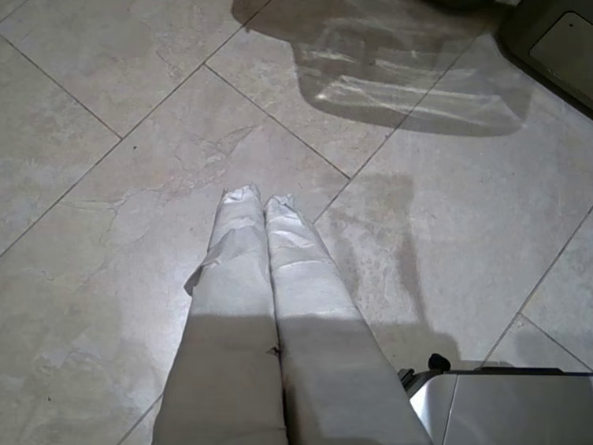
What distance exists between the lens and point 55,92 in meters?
0.838

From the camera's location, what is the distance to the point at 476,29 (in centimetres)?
102.8

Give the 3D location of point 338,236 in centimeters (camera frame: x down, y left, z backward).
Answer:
(2.3, -6.4, -85.0)

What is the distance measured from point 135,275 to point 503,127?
69.2 cm

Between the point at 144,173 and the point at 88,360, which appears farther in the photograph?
the point at 144,173

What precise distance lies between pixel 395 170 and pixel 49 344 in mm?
630

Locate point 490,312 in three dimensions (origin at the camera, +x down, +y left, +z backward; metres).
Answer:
(0.142, -0.300, -0.854)

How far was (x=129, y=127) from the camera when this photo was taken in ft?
2.767

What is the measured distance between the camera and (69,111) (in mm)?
832

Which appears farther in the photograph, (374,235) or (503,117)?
(503,117)

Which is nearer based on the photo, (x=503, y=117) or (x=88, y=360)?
(x=88, y=360)

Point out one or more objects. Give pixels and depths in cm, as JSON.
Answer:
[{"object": "floor", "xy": [26, 179], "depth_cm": 78.0}]

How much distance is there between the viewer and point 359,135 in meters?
0.916

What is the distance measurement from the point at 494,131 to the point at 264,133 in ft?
1.341

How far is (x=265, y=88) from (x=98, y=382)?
1.862 feet

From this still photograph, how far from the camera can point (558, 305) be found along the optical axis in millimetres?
878

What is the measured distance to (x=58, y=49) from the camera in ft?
2.838

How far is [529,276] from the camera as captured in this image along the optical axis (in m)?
0.886
